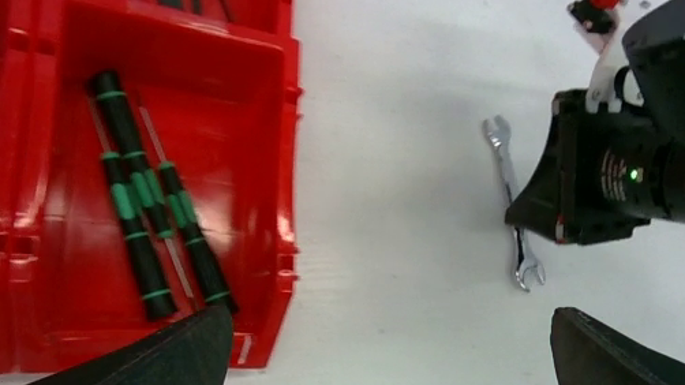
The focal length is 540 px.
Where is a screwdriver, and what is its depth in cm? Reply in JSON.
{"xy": [148, 271], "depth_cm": 29.4}
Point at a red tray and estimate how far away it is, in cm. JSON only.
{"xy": [56, 305], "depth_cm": 27.7}
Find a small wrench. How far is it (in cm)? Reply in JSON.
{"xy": [496, 129], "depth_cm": 44.9}
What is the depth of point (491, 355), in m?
0.409
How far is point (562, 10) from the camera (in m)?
0.516
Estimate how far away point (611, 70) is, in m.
0.311
